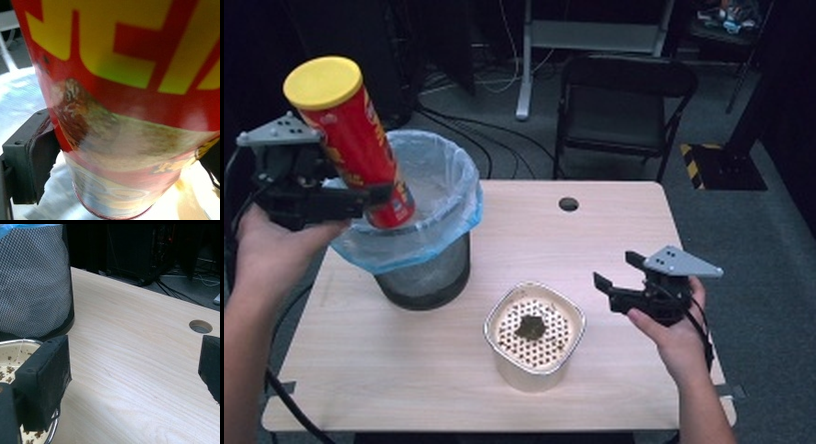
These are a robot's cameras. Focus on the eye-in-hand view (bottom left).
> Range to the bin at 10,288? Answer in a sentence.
In camera coordinates, the bin at 10,288 has a depth of 0.322 meters.
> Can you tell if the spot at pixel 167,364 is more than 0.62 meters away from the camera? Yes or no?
no
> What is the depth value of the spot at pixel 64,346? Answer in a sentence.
Measured from the camera, the spot at pixel 64,346 is 0.093 meters away.
